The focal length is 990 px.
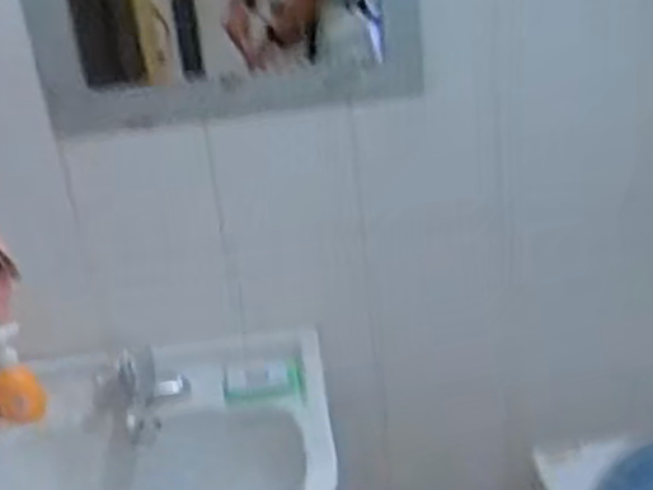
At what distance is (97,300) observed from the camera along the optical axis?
142.2 centimetres

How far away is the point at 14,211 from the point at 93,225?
118mm

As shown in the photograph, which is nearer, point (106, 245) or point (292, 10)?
point (106, 245)

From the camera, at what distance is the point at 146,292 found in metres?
1.419

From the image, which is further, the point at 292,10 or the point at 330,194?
the point at 292,10

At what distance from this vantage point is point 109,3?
244.0 cm

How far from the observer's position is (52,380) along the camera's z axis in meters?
1.393

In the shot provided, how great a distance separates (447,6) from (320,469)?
2.078 feet

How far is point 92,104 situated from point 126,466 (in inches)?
19.96

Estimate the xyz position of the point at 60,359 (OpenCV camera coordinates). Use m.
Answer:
(-0.374, 0.161, 1.394)

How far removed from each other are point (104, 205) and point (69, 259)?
0.096 m

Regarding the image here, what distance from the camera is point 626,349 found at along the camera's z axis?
5.104ft

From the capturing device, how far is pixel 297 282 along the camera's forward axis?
1.440 m

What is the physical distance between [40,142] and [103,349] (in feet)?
1.020

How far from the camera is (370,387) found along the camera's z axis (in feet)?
4.933

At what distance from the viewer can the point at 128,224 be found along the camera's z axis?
139.6cm

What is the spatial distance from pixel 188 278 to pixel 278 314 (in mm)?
141

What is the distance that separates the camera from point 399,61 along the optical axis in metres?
1.348

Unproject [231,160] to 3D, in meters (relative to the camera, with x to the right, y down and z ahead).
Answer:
(-0.134, -0.120, 1.399)

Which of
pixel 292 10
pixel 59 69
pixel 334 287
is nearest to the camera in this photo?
pixel 59 69

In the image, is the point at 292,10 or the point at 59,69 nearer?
the point at 59,69

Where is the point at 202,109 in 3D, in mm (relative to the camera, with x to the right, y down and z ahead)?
(-173, -189, 1375)

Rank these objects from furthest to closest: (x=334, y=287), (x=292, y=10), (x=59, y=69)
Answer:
(x=292, y=10), (x=334, y=287), (x=59, y=69)
